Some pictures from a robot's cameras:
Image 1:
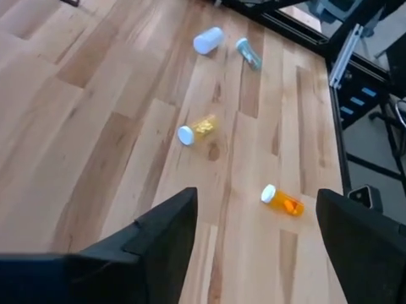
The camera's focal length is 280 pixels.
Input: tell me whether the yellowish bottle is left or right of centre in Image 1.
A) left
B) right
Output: B
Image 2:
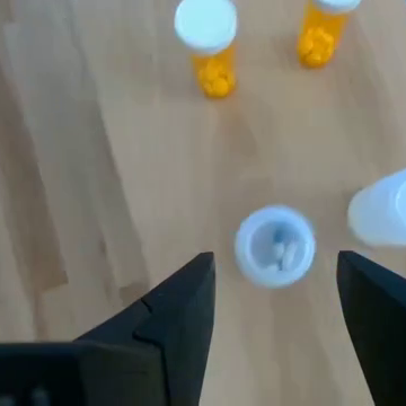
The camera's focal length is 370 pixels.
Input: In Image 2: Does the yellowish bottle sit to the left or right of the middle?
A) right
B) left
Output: A
